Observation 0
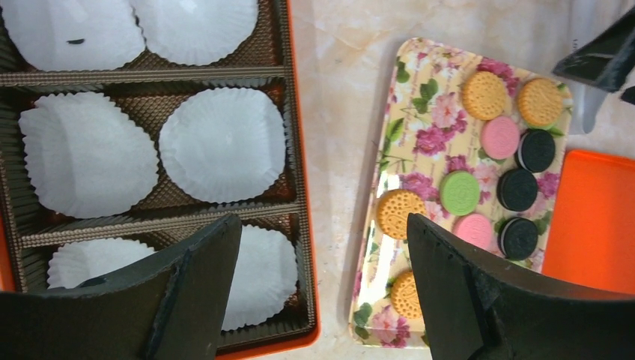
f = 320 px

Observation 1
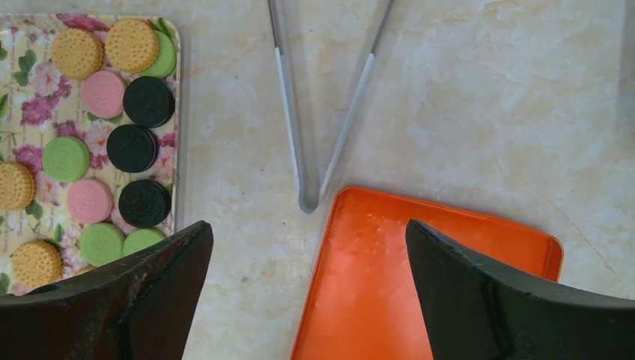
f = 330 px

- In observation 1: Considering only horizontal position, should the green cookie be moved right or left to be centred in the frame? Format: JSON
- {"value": "right"}
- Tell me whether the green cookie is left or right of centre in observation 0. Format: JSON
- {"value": "right"}
